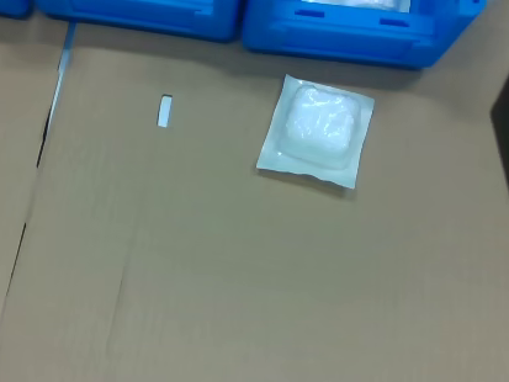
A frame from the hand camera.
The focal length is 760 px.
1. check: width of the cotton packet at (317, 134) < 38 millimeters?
No
